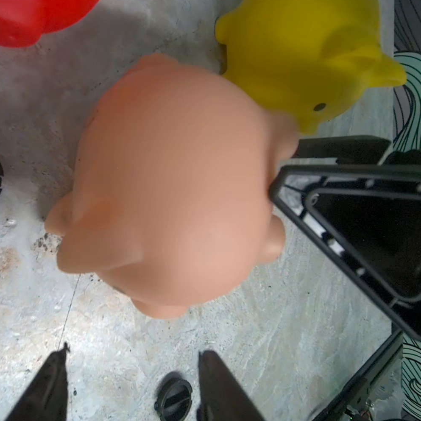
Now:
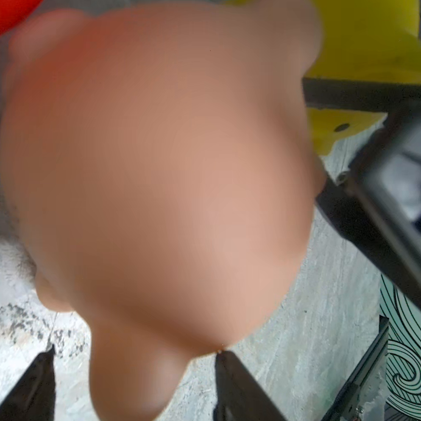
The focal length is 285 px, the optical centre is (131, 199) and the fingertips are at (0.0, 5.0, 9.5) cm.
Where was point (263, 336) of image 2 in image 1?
[265, 306]
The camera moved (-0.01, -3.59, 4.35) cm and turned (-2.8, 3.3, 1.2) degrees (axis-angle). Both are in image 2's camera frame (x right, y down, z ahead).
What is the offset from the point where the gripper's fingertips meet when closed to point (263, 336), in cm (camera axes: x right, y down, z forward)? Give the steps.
In image 1: (265, 306)
Lens distortion: small
With the camera's turn undone = (265, 306) rotated by (2.8, -3.3, -1.2) degrees = (245, 285)
Shift in y = 285 - 336 = -51 px
Pixels from centre = 285 - 199 = 86 px
Depth = (focal length * move down - pixels from centre * move ahead) / shift = (285 * (-3.59) - 86 * 4.35) / (-51) = (-1023.15 - 374.1) / (-51) = -1397.25 / (-51) = 27.4 cm
Right of the camera: about 12.7 cm
Down from the camera: about 12.3 cm
From the fingertips = (right, down, depth) - fingertips = (12.7, 12.3, 27.4) - (0.0, 5.0, 9.5) = (12.7, 7.3, 17.9) cm
If I closed now, would that point be between the fingertips? no
